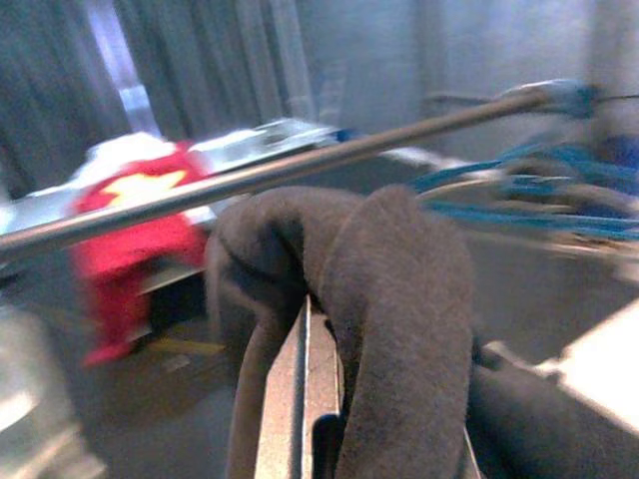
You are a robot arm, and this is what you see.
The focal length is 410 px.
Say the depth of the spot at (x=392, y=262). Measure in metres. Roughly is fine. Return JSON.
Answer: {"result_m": 0.07}
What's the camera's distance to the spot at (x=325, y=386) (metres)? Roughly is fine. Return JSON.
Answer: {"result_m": 0.07}
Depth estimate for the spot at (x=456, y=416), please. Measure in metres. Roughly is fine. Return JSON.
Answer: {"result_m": 0.06}
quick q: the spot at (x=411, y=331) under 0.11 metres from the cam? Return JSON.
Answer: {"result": true}
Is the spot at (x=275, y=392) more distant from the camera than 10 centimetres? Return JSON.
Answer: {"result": false}
